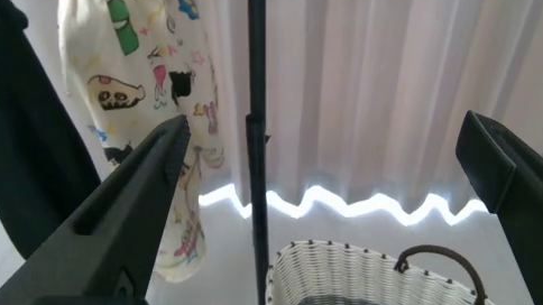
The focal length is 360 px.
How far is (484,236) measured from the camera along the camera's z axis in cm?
133.3

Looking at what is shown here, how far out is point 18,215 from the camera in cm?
57.4

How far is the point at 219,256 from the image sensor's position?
1.253 meters

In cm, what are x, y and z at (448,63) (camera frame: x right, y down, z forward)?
(54.0, -27.2, 105.9)

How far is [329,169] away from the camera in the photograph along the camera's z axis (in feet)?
4.621

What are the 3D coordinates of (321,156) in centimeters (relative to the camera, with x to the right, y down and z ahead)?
(19.1, 1.4, 136.9)

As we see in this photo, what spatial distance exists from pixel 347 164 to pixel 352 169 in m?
0.034

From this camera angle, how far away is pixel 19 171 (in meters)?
0.545

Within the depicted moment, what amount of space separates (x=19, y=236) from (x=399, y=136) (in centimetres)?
109.1

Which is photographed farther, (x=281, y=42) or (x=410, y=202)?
(x=410, y=202)

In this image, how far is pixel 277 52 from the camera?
1.078 m

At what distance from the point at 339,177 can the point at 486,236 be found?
1.952 feet

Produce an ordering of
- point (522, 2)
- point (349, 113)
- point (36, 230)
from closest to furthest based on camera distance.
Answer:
point (36, 230)
point (522, 2)
point (349, 113)

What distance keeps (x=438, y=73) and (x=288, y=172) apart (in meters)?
0.627

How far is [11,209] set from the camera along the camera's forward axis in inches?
22.40

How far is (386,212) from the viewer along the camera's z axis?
1.413m

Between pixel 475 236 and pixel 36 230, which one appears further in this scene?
pixel 475 236

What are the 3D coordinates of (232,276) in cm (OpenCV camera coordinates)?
(-12.0, 39.5, 119.7)

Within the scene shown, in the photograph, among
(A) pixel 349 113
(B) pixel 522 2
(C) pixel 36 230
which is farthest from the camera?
(A) pixel 349 113

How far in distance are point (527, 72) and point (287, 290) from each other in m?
0.984

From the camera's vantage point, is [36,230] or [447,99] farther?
[447,99]

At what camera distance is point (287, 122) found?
124.6cm

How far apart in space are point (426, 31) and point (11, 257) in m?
1.453
